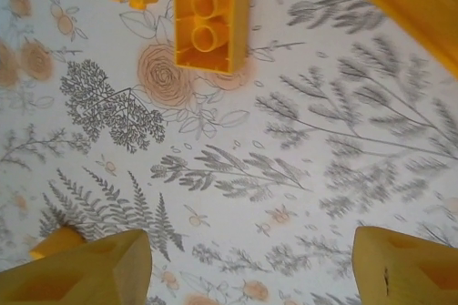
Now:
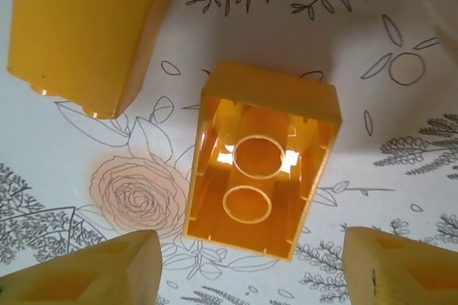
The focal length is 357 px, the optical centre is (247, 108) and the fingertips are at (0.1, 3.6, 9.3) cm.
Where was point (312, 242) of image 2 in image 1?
[265, 94]
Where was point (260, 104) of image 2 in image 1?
out of view
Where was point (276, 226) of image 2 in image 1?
[221, 51]
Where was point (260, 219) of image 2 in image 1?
[212, 48]
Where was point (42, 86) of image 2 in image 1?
out of view
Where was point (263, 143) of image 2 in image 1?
out of view
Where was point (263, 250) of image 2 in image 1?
[214, 68]
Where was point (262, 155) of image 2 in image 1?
[206, 3]
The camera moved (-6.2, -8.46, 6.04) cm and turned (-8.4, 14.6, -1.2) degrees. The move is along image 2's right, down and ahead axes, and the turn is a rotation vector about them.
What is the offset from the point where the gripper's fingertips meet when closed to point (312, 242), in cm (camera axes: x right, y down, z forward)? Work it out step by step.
In image 1: (265, 94)
Lens distortion: small
Corrected for the turn = (265, 94) rotated by (8.4, -14.6, 1.2) degrees = (173, 39)
Disparity in y = 39 − 242 = -203 px
Pixels from centre = 39 − 108 = -69 px
Depth = (focal length × move down − pixels from centre × move ahead) / disparity = (357 × (-8.46) − (-69) × 6.04) / (-203) = (-3020.22 − (-416.76)) / (-203) = -2603.46 / (-203) = 12.8 cm
Right of the camera = (x − centre x) × depth / focal length = (312 − 247) × 12.8 / 357 = 2.3 cm
Down from the camera = (y − centre y) × depth / focal length = (242 − 108) × 12.8 / 357 = 4.8 cm
From the fingertips = (right, down, depth) − fingertips = (2.3, 4.8, 12.8) − (0.1, 3.6, 9.3) = (2.2, 1.2, 3.5) cm
Between the fingers? no
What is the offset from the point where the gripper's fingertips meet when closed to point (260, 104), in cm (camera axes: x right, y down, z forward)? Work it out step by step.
In image 1: out of view, so can't triangulate
Estimated depth ≈ 7.8 cm
Right of the camera = (x − centre x) × depth / focal length = (260 − 247) × 7.8 / 357 = 0.3 cm
Down from the camera = (y − centre y) × depth / focal length = (104 − 108) × 7.8 / 357 = -0.1 cm
From the fingertips = (right, down, depth) − fingertips = (0.3, -0.1, 7.8) − (0.1, 3.6, 9.3) = (0.2, -3.7, -1.5) cm
Between the fingers? no
